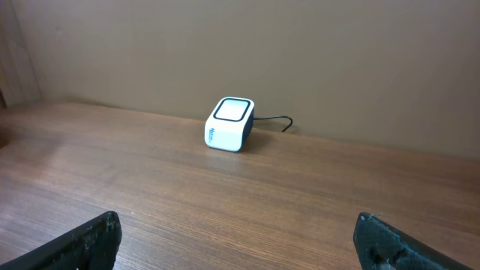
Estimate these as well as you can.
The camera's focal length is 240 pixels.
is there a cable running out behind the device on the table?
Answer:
Yes, a dark cable comes out behind it.
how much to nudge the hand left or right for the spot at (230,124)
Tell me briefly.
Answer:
18 mm left.
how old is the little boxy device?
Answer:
Can't tell from a photo.
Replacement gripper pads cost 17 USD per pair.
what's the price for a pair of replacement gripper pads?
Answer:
A pair costs 17 USD.
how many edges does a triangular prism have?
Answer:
A triangular prism has 9 edges.
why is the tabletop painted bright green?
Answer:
It isn't green, it's brown.
